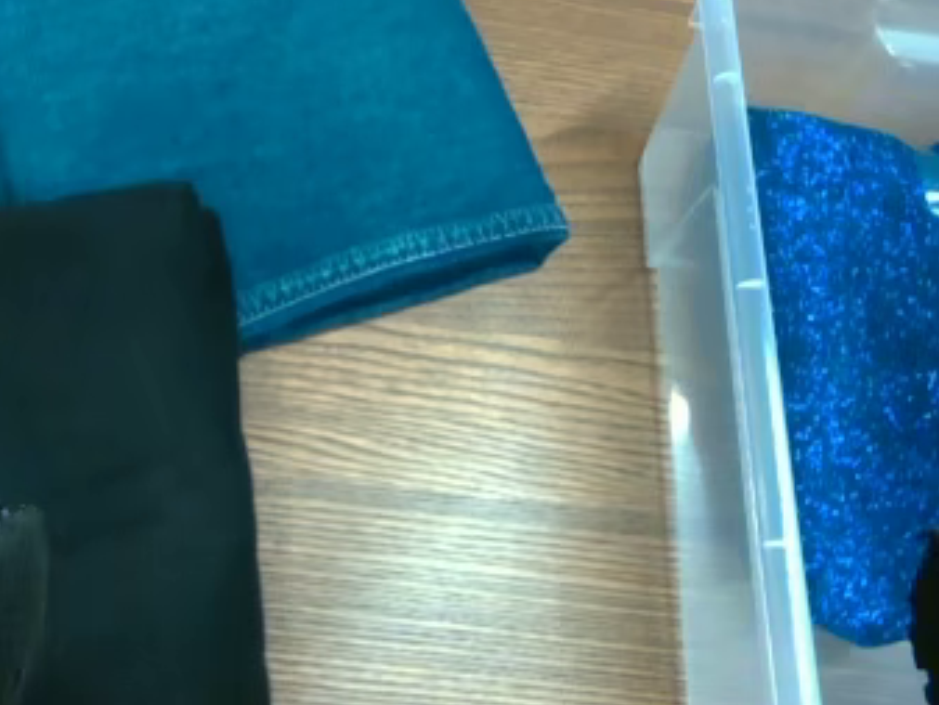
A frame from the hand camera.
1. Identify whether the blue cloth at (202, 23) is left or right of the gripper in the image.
left
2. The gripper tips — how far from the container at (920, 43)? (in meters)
0.376 m
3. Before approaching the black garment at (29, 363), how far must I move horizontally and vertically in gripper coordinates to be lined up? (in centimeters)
left by 15.1 cm, then down by 10.1 cm
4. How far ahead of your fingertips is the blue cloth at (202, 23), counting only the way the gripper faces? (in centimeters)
32.2 cm
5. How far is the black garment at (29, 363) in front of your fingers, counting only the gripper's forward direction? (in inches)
7.3 in
